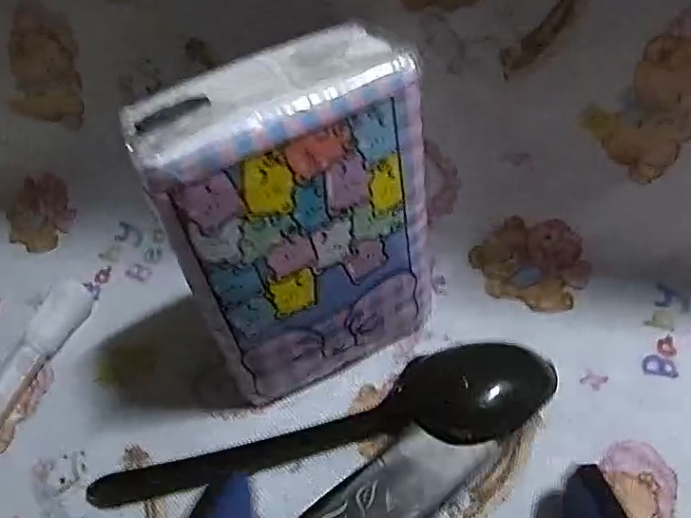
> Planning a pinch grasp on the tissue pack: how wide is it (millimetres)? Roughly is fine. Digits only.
50
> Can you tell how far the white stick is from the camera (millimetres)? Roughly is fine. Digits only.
146
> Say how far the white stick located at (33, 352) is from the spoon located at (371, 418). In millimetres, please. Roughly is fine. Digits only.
102
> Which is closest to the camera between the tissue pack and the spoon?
tissue pack
